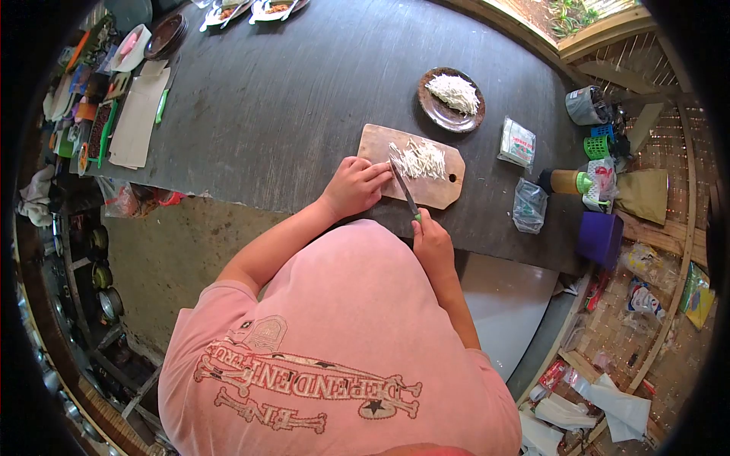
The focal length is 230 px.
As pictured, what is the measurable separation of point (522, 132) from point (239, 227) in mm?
1722

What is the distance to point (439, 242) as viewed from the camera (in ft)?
1.504

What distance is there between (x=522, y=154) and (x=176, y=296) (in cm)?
253.7

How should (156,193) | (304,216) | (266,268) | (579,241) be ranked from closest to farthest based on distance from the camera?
1. (266,268)
2. (304,216)
3. (579,241)
4. (156,193)

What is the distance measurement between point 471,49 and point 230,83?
2.338 ft

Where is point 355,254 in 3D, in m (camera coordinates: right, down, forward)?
(-0.020, 0.027, 0.373)

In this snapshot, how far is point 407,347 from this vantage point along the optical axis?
0.812ft

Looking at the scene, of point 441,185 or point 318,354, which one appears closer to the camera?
point 318,354

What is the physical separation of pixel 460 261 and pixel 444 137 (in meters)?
0.419

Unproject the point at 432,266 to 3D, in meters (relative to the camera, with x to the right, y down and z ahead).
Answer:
(0.131, 0.059, 0.461)

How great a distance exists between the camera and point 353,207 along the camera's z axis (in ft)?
1.640

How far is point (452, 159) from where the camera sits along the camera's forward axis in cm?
53.6

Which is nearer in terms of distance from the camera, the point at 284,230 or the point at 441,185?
the point at 284,230

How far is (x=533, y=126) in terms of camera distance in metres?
0.549

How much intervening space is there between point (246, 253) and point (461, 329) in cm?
46.5

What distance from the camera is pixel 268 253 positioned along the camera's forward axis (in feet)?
1.364

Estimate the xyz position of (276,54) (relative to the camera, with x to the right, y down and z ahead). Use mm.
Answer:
(-249, -494, 448)

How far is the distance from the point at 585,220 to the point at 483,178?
56.8cm

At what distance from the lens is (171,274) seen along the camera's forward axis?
1.586 m

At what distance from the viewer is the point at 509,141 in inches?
20.50

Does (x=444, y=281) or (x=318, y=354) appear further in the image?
(x=444, y=281)

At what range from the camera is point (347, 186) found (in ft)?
1.560

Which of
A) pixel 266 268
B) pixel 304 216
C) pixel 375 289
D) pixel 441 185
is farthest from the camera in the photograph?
pixel 441 185
